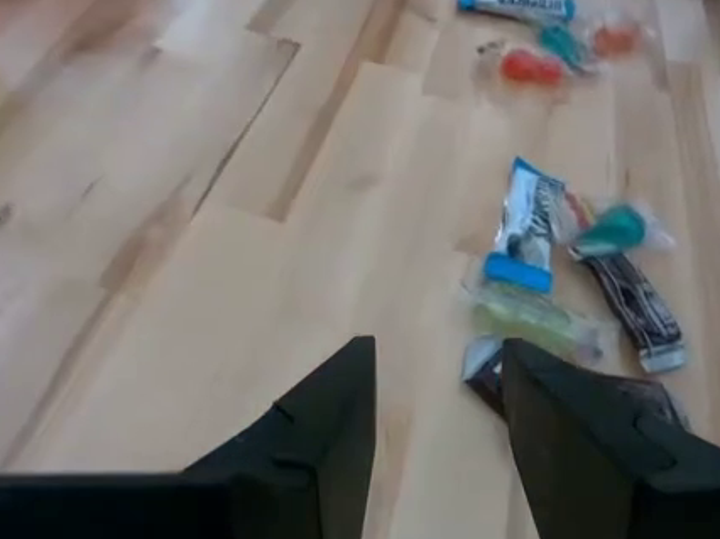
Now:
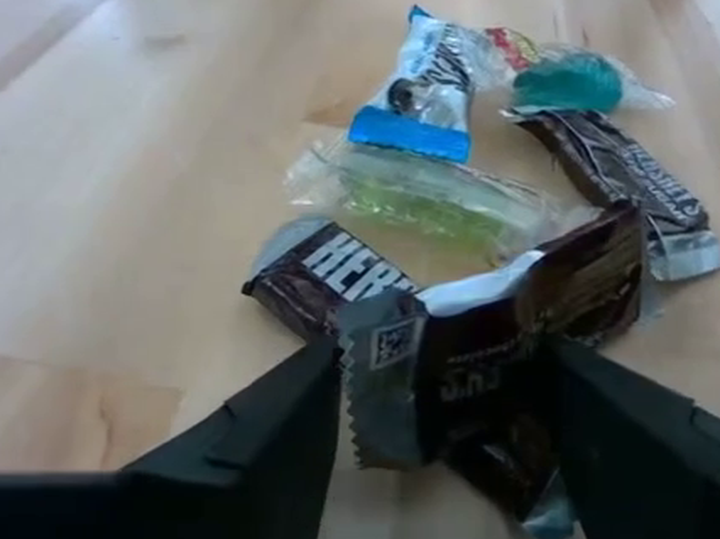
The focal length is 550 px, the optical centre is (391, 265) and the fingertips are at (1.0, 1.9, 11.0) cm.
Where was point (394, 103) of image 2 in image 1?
[511, 252]
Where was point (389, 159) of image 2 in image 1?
[507, 293]
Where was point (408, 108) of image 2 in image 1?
[518, 254]
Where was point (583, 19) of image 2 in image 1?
[628, 162]
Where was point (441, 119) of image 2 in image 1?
[536, 261]
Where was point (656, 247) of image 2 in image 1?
[647, 353]
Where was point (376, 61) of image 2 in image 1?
[490, 194]
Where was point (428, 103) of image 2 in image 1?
[529, 251]
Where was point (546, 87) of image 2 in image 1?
[596, 235]
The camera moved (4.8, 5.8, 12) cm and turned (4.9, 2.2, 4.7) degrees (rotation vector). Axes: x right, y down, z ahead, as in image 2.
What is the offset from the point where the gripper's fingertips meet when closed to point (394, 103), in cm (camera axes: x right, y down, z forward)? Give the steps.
Match in image 1: (511, 252)
Lens distortion: small
Corrected for the turn = (511, 252) rotated by (-4.9, -2.2, -4.7) degrees = (490, 290)
Disparity in y = 290 - 103 = 187 px
Pixels from centre = 290 - 265 = 25 px
Depth = (focal length × move down - pixels from centre × move ahead) / disparity = (550 × 5.8 - 25 × 12) / 187 = (3190 - 300) / 187 = 2890 / 187 = 15.5 cm
Right of the camera = (x - centre x) × depth / focal length = (394 - 391) × 15.5 / 550 = 0.1 cm
Down from the camera = (y - centre y) × depth / focal length = (103 - 265) × 15.5 / 550 = -4.6 cm
From the fingertips = (right, down, depth) - fingertips = (0.1, -4.6, 15.5) - (1.0, 1.9, 11.0) = (-0.9, -6.5, 4.5) cm
Between the fingers? no
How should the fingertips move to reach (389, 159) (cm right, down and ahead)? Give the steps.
Match in image 1: (507, 293)
Lens distortion: small
Corrected for the turn = (507, 293) rotated by (-4.9, -2.2, -4.7) degrees = (490, 331)
Disparity in y = 331 - 159 = 172 px
Pixels from centre = 331 - 265 = 66 px
Depth = (focal length × move down - pixels from centre × move ahead) / disparity = (550 × 5.8 - 66 × 12) / 172 = (3190 - 792) / 172 = 2398 / 172 = 13.9 cm
Right of the camera = (x - centre x) × depth / focal length = (389 - 391) × 13.9 / 550 = -0.1 cm
Down from the camera = (y - centre y) × depth / focal length = (159 - 265) × 13.9 / 550 = -2.7 cm
From the fingertips = (right, down, depth) - fingertips = (-0.1, -2.7, 13.9) - (1.0, 1.9, 11.0) = (-1.1, -4.6, 2.9) cm
Between the fingers? no
